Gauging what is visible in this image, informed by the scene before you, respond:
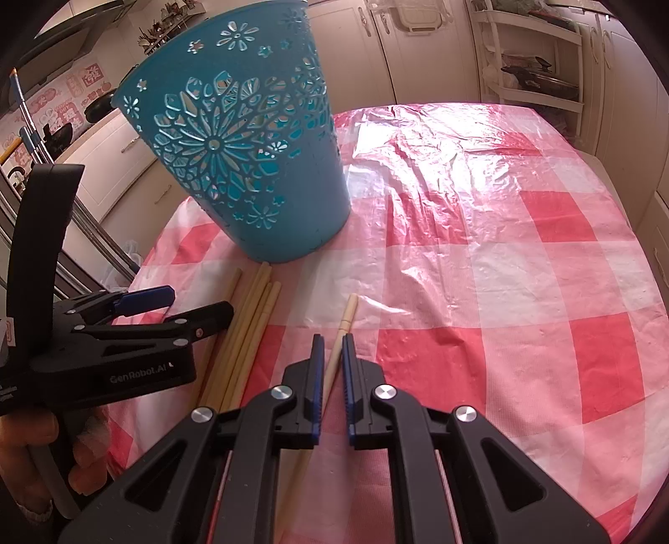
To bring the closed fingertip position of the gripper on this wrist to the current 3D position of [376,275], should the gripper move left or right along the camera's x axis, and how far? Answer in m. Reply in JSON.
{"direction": "right", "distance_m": 0.024}

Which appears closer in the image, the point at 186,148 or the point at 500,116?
the point at 186,148

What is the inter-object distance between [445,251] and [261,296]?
0.398 feet

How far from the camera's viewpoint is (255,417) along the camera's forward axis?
0.219ft

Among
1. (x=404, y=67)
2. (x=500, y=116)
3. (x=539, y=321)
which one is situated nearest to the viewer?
(x=539, y=321)

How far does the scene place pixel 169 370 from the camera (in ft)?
0.30

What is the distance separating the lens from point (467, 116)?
0.24 metres

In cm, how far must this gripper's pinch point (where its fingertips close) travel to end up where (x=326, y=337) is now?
1.1

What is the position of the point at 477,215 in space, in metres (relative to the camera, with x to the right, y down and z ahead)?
(0.100, -0.045, 0.156)

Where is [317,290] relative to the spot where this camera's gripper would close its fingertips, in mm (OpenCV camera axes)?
(-11, -30, 30)

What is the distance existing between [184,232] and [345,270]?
0.21m

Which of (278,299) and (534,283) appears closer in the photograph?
(534,283)

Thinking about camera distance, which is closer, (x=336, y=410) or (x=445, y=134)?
(x=336, y=410)

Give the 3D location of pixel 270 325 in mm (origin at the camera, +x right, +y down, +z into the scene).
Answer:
(-39, 28, 153)

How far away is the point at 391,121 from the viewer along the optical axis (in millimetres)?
277

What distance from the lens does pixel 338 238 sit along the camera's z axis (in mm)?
181

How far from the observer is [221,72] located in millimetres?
75

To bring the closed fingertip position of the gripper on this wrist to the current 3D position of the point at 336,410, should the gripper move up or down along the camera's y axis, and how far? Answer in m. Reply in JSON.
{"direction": "down", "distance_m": 0.026}

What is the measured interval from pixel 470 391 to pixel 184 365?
5.09 inches

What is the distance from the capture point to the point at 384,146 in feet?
0.80

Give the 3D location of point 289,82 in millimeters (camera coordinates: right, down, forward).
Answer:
(-21, -95, 96)

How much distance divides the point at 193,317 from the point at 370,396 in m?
0.11

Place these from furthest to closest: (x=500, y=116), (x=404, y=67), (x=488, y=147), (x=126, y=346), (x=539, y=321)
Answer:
1. (x=404, y=67)
2. (x=500, y=116)
3. (x=488, y=147)
4. (x=539, y=321)
5. (x=126, y=346)

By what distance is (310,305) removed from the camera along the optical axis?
153mm

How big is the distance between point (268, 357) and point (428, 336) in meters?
0.09

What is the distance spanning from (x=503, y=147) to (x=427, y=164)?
0.09 metres

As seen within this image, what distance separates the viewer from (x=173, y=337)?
0.10 m
